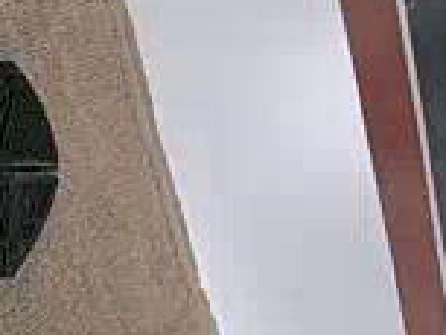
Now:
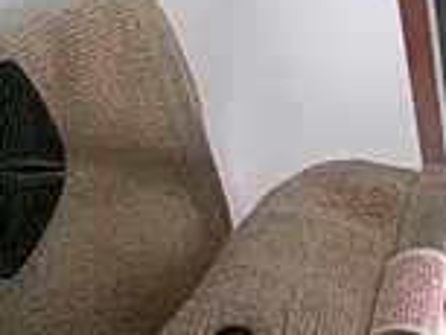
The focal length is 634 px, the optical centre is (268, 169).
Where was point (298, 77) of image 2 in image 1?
[258, 238]
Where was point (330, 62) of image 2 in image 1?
[292, 218]
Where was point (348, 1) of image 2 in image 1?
[309, 157]
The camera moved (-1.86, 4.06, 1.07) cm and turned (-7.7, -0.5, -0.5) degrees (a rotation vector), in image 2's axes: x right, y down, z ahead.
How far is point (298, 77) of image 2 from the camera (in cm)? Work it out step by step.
Same point in image 1: (258, 238)
Lens distortion: small
With the camera's turn undone = (258, 238) rotated by (7.7, 0.5, 0.5) degrees = (263, 152)
Parallax in y = 152 - 77 = 75 px
Pixels from centre = 152 - 169 = -17 px
Depth = (focal length * move down - pixels from centre * move ahead) / parallax = (634 * 4.06 - (-17) * 1.07) / 75 = (2574.04 - (-18.19)) / 75 = 2592.23 / 75 = 34.6 cm
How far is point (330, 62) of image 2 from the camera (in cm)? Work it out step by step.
Same point in image 1: (292, 218)
Lens distortion: small
With the camera's turn undone = (292, 218) rotated by (7.7, 0.5, 0.5) degrees = (297, 133)
Parallax in y = 133 - 62 = 71 px
Pixels from centre = 133 - 169 = -36 px
Depth = (focal length * move down - pixels from centre * move ahead) / parallax = (634 * 4.06 - (-36) * 1.07) / 71 = (2574.04 - (-38.52)) / 71 = 2612.56 / 71 = 36.8 cm
